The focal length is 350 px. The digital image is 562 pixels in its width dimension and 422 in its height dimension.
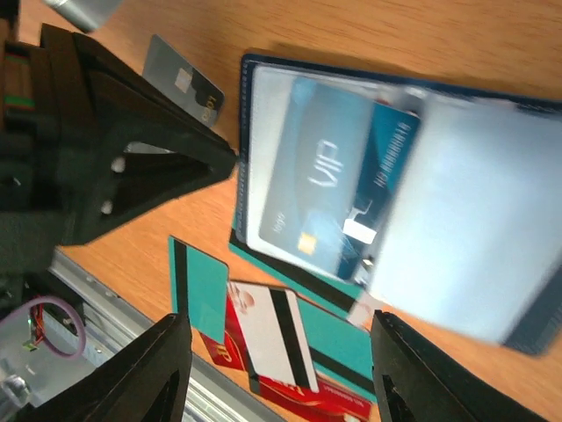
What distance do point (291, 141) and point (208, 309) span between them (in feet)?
0.545

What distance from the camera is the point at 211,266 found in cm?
24.0

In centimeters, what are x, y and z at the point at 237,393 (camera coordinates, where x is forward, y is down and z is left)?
(30.9, 16.7, 3.7)

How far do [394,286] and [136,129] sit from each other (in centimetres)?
12.7

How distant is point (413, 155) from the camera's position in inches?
5.19

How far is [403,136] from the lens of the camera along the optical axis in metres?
0.130

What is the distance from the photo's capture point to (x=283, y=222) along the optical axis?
6.84 inches

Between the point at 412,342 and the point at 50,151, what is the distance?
99mm

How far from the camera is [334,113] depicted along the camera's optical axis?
139 millimetres

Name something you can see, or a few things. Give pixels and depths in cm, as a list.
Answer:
- teal card [198, 285]: 25.8 cm
- pale VIP card [320, 180]: 15.4 cm

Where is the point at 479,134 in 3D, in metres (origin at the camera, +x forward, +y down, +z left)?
(0.119, -0.026, -0.070)

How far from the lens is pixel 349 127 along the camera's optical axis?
138 millimetres

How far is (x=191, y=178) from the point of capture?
0.163 meters

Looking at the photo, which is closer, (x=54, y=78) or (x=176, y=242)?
(x=54, y=78)

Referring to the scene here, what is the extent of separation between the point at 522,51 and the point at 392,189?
0.062 meters

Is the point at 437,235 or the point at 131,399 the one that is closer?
the point at 131,399

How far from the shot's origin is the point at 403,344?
0.245ft

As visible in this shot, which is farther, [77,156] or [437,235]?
[437,235]
